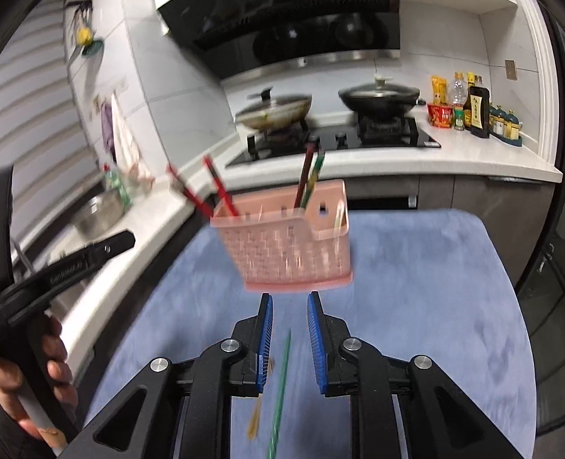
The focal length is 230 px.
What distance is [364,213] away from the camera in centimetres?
48.4

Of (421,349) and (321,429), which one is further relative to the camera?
(421,349)

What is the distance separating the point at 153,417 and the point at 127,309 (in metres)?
0.542

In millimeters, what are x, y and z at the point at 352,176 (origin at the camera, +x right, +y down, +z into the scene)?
(200, -153, 636)

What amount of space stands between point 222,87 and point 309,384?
4.354ft

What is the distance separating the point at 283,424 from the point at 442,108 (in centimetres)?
113.1

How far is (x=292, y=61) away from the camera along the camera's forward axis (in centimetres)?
86.8

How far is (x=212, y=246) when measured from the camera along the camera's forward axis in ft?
1.730

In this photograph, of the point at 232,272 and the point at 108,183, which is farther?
the point at 108,183

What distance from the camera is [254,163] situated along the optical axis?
0.789m

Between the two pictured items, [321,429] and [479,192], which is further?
[479,192]

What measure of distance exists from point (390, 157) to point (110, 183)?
1095mm

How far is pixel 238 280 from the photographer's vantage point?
0.419m

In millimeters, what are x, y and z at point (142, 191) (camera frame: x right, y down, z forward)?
(-601, -170, 866)

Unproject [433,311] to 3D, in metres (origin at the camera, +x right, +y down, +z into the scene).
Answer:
(0.212, 0.113, 0.262)

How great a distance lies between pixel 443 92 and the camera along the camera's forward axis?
76.6 cm

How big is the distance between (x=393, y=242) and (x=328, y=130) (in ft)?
2.380

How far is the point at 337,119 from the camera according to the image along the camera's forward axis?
103.7cm

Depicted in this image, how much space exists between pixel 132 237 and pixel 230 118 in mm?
1169

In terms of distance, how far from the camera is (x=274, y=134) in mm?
910

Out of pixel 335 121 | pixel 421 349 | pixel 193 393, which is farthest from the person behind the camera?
pixel 335 121

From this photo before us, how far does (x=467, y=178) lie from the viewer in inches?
20.54

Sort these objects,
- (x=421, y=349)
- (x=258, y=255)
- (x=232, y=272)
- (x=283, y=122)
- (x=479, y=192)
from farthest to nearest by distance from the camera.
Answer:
1. (x=283, y=122)
2. (x=479, y=192)
3. (x=232, y=272)
4. (x=258, y=255)
5. (x=421, y=349)
